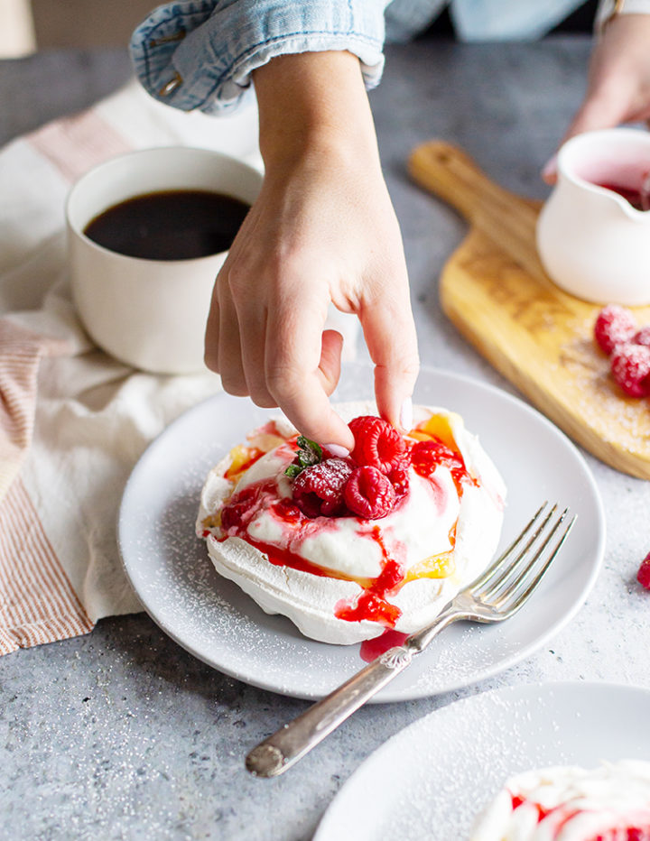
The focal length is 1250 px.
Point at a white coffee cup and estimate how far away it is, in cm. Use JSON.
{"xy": [140, 285], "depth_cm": 53.6}
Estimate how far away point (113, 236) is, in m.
0.562
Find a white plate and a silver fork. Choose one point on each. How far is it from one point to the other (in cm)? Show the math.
White plate: pixel (277, 639), depth ≈ 45.4 cm
Silver fork: pixel (386, 668), depth ≈ 42.8 cm
Difference across the image ≈ 3.9 cm
Depth difference = 45.4 − 42.8 = 2.6 cm
Straight-line distance = √(difference across the image² + depth difference²) = √(3.9² + 2.6²) = 4.7 cm
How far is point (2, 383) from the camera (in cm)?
55.0
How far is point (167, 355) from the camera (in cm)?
56.5
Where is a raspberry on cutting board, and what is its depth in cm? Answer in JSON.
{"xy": [613, 328], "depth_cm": 58.0}
